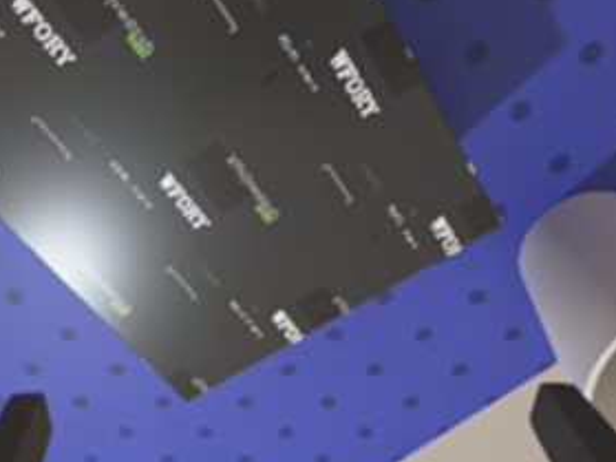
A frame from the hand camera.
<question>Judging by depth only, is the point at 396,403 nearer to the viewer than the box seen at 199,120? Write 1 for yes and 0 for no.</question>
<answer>0</answer>
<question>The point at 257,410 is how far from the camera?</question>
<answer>About 0.367 meters.</answer>
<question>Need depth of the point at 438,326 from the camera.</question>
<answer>About 0.350 meters.</answer>
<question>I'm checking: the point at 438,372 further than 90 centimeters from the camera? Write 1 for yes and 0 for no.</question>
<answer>0</answer>
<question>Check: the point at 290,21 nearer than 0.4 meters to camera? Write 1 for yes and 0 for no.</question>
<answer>1</answer>
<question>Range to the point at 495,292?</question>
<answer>About 0.344 meters.</answer>
